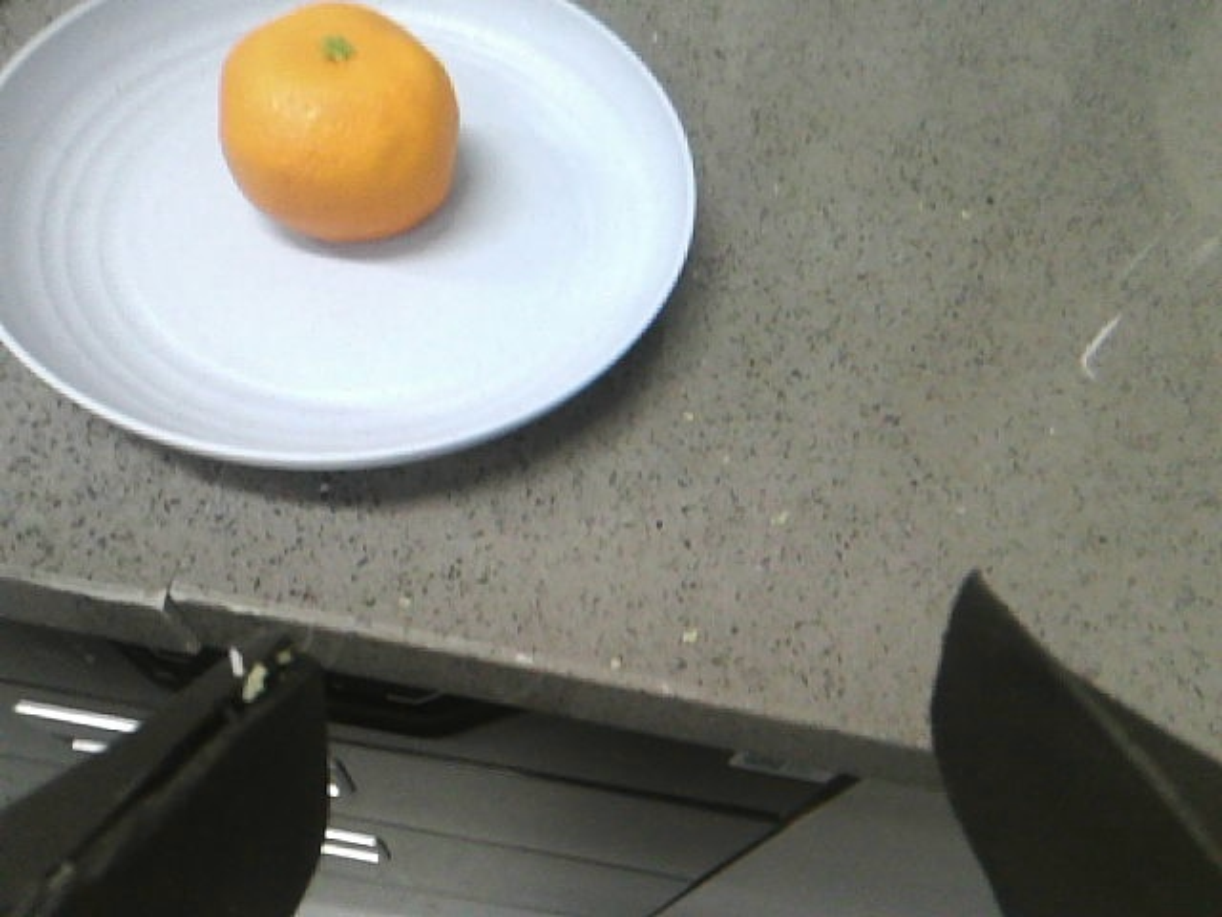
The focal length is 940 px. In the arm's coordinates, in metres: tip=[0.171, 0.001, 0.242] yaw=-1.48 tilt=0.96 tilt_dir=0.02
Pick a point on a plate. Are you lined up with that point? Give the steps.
Plate: pixel (499, 287)
Where the gripper would land if it went straight down: (574, 883)
Offset right in the image ≈ -0.028 m
Offset up in the image ≈ 0.180 m
Image right, in the arm's axes = (cos(yaw), sin(yaw)) = (cos(-1.48), sin(-1.48)) = (0.091, -0.996)
Image up, in the arm's axes = (-sin(yaw), cos(yaw)) = (0.996, 0.091)
Move = offset right * image right + offset up * image up = -0.028 * (0.091, -0.996) + 0.180 * (0.996, 0.091) = (0.177, 0.044) m
New position = tip + move = (0.171, 0.001) + (0.177, 0.044) = (0.348, 0.045) m
Distance to move = sqrt(0.177^2 + 0.044^2) = 0.182 m
Lined up (within 0.02 m)? 0.182 >= 0.02, so no
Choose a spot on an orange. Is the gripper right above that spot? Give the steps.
Orange: pixel (338, 125)
Where the gripper would land if it went straight down: (574, 883)
Offset right in the image ≈ -0.073 m
Offset up in the image ≈ 0.189 m
Image right, in the arm's axes = (cos(yaw), sin(yaw)) = (cos(-1.48), sin(-1.48)) = (0.091, -0.996)
Image up, in the arm's axes = (-sin(yaw), cos(yaw)) = (0.996, 0.091)
Move = offset right * image right + offset up * image up = -0.073 * (0.091, -0.996) + 0.189 * (0.996, 0.091) = (0.182, 0.090) m
New position = tip + move = (0.171, 0.001) + (0.182, 0.090) = (0.353, 0.091) m
Distance to move = sqrt(0.182^2 + 0.090^2) = 0.203 m
Lined up (within 0.02 m)? 0.203 >= 0.02, so no
